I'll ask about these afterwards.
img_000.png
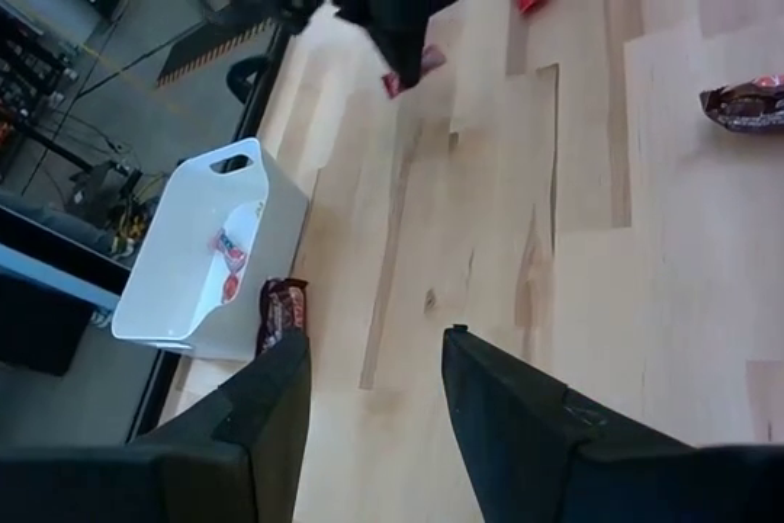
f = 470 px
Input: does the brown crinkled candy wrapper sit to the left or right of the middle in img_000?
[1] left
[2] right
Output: 2
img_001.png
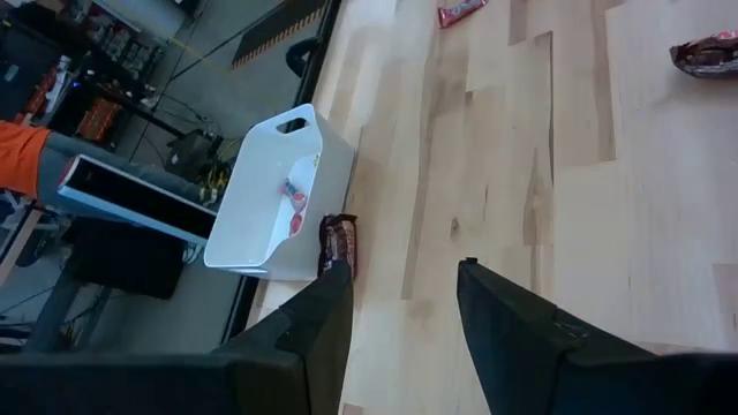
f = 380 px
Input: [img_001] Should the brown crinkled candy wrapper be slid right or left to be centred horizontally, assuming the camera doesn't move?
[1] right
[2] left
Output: 2
